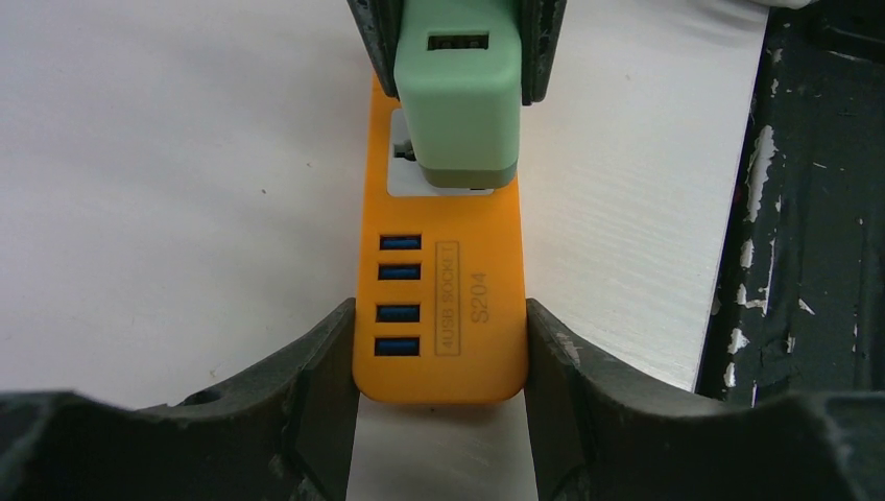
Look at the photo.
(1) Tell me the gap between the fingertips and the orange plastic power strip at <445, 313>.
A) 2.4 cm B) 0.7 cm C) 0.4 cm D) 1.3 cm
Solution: A
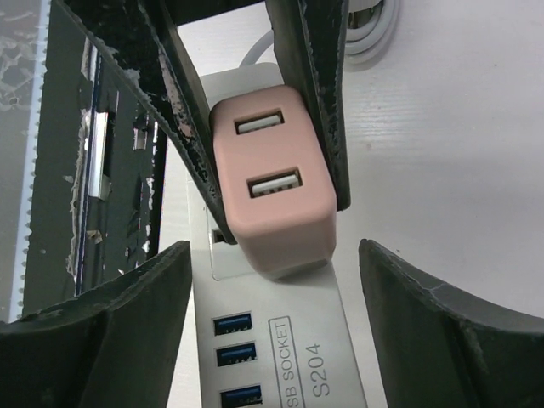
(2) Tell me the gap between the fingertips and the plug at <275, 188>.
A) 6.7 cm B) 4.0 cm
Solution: A
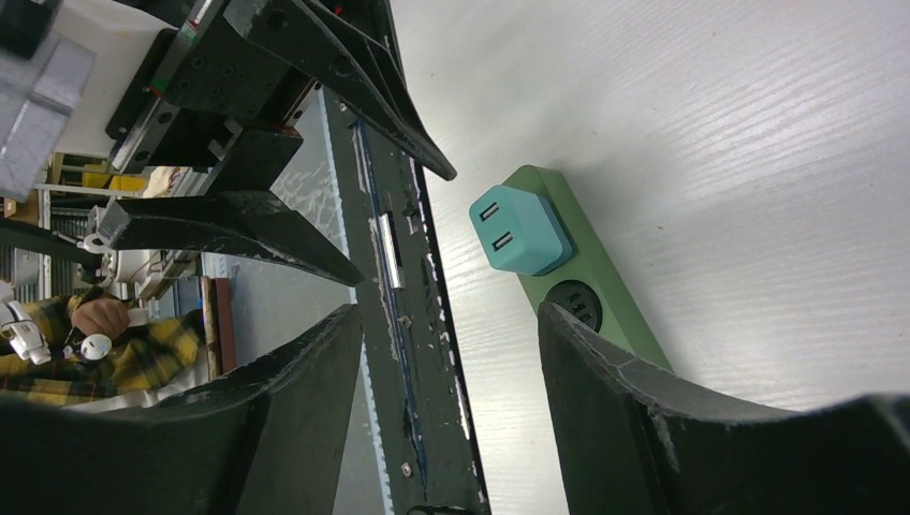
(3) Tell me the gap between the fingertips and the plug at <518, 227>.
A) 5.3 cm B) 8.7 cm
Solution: B
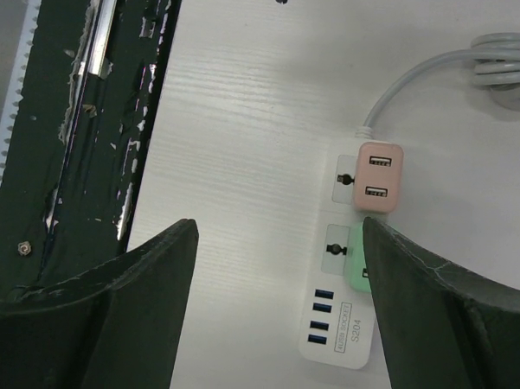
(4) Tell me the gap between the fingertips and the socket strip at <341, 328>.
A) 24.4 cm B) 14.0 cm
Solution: B
